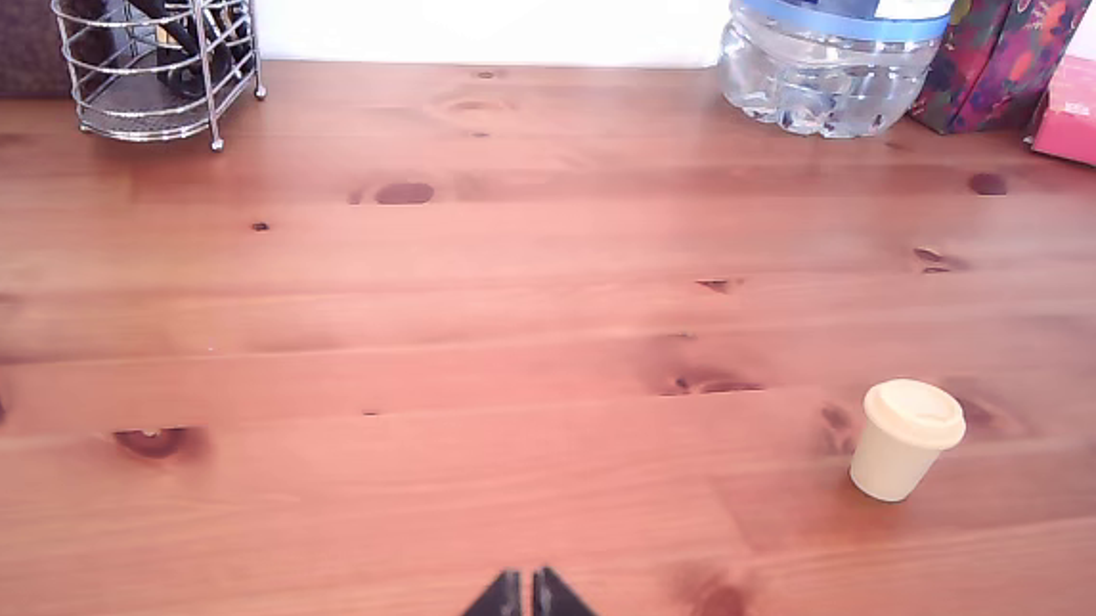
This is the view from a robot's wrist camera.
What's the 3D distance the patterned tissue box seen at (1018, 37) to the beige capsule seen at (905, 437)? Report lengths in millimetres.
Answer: From the patterned tissue box seen at (1018, 37) to the beige capsule seen at (905, 437) it is 470 millimetres.
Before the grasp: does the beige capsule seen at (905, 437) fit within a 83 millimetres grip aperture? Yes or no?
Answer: Yes
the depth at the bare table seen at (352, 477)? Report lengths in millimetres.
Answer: The camera sees the bare table seen at (352, 477) at a depth of 341 millimetres.
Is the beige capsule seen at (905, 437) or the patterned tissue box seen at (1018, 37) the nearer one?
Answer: Looking at the beige capsule seen at (905, 437) and the patterned tissue box seen at (1018, 37), the camera sits closer to the beige capsule.
